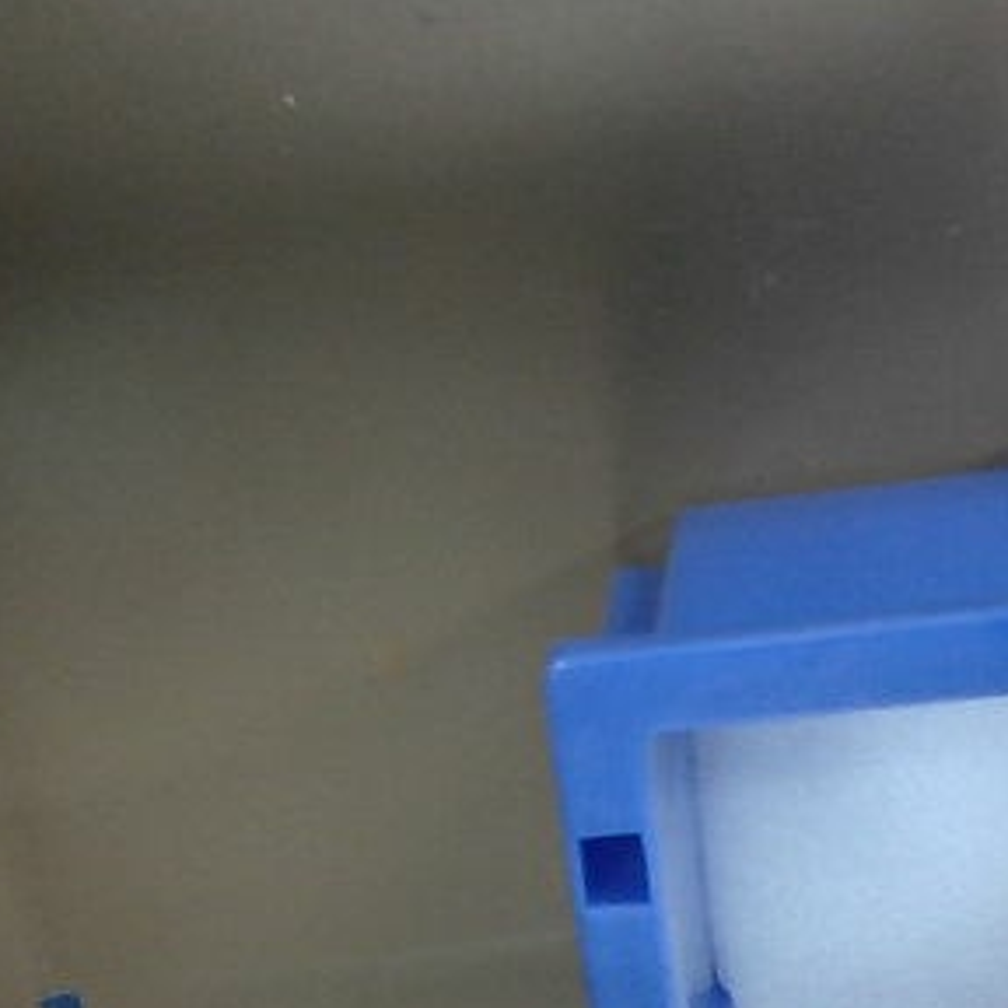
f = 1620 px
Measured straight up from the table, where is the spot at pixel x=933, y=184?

0.0 cm.

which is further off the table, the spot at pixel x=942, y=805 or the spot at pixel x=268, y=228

The spot at pixel x=942, y=805.

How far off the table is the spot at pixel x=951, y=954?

2.9 cm.

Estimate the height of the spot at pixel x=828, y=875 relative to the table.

2.9 cm.

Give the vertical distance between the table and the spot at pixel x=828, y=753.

2.9 cm.

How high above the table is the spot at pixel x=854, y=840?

2.9 cm.

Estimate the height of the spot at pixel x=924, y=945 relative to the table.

2.9 cm.

